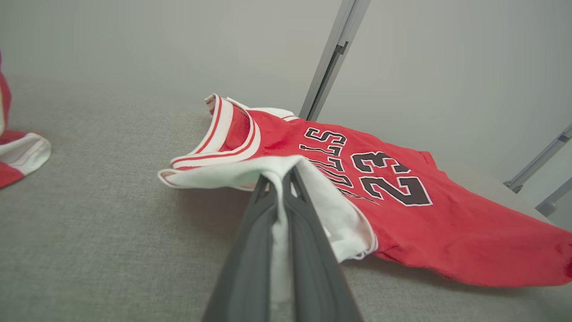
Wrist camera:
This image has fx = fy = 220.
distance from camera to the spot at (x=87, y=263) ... 13.1 centimeters
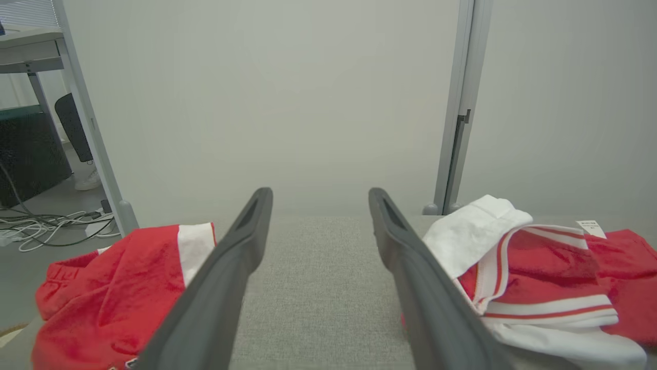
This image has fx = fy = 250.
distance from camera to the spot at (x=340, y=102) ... 63.0 centimeters
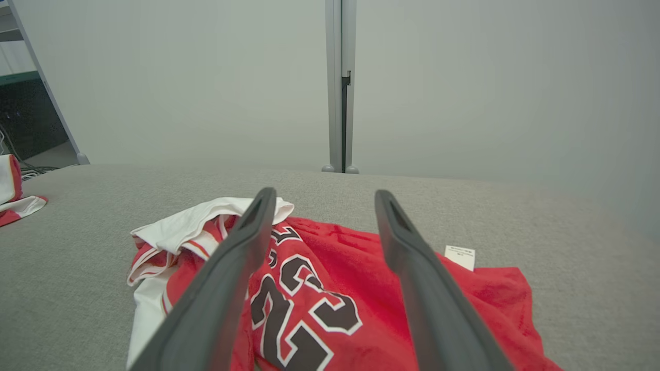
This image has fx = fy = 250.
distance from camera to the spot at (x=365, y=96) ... 63.7 centimeters
